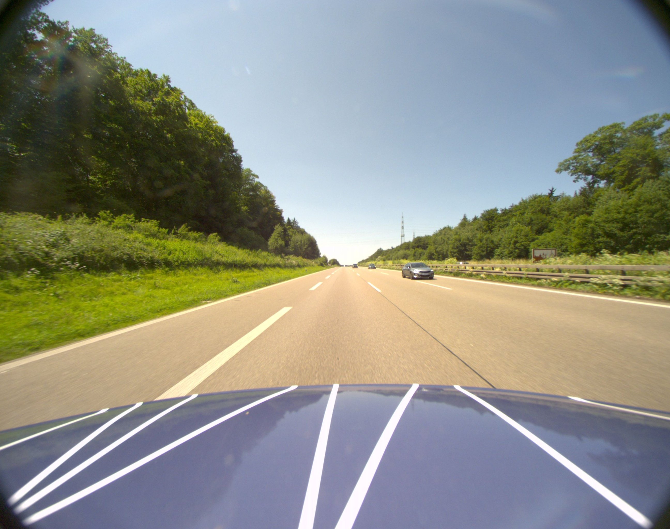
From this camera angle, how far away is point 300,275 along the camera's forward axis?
3374 centimetres

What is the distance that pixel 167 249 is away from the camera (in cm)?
1733

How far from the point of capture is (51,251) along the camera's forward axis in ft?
32.7

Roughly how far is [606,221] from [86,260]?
195 ft

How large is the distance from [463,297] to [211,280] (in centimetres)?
1700

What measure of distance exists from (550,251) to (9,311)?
54.2 m

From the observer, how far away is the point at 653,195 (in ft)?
108

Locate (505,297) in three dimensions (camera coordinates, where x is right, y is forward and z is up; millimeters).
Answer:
(7217, 10009, -1305)

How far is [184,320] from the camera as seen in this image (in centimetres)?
764

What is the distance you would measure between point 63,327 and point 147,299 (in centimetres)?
491

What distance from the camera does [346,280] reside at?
22.6 metres

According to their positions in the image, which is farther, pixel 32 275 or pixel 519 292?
pixel 519 292

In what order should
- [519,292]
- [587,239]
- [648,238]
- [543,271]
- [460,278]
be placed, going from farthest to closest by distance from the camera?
[587,239]
[648,238]
[460,278]
[543,271]
[519,292]

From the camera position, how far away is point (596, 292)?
9421mm

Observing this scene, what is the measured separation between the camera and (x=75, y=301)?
346 inches

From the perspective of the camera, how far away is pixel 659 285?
7716 mm

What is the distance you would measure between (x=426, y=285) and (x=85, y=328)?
15.9 meters

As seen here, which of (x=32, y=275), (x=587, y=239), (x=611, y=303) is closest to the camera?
(x=611, y=303)

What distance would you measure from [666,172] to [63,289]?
64.6 metres

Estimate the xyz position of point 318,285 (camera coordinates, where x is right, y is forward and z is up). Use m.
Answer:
(-1.42, 18.85, -1.43)

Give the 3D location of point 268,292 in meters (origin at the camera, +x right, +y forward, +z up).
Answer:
(-4.23, 14.60, -1.57)

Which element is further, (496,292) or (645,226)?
(645,226)
